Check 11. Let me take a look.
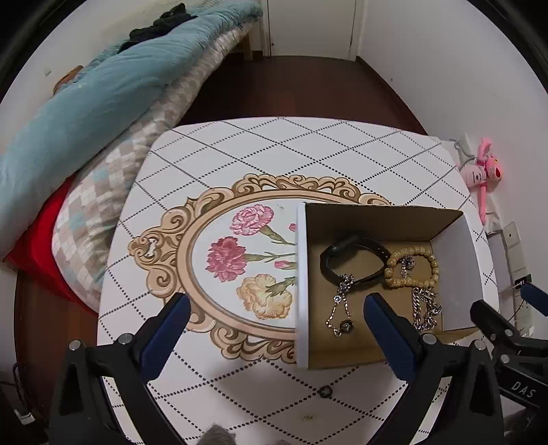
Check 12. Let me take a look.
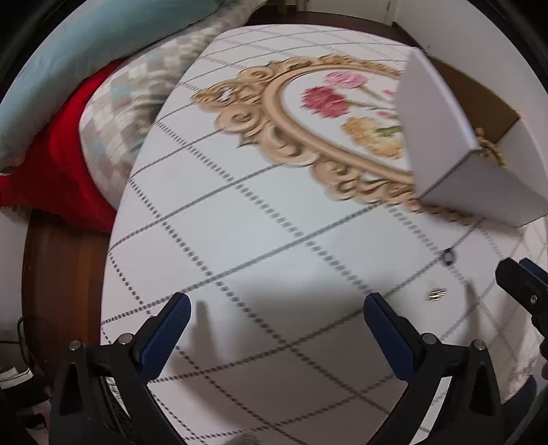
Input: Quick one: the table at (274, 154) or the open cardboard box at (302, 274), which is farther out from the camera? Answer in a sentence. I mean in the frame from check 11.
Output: It would be the table.
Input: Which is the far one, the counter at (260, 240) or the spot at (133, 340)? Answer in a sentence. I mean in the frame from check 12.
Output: The counter at (260, 240) is further.
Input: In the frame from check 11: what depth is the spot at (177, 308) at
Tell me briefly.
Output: Close to 92 mm.
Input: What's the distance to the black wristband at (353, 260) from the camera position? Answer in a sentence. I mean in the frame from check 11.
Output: That's 206 mm.
